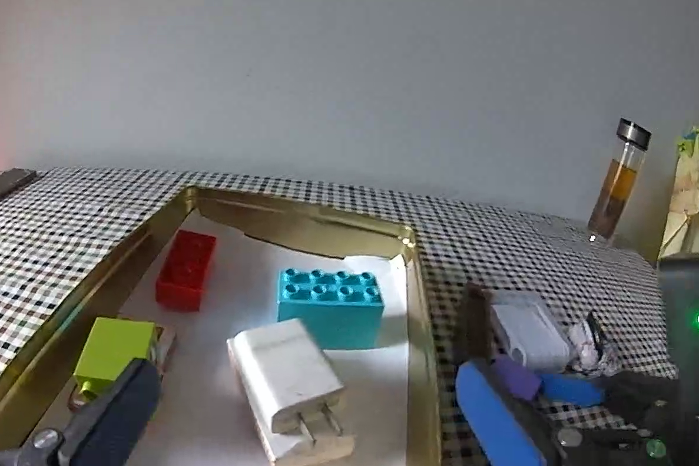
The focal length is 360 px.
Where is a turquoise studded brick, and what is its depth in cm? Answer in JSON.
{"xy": [338, 306], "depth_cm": 20.3}
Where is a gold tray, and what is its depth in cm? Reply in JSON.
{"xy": [34, 377], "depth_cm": 13.5}
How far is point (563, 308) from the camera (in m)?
0.296
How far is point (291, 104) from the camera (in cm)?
43.0
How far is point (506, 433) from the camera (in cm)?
7.1
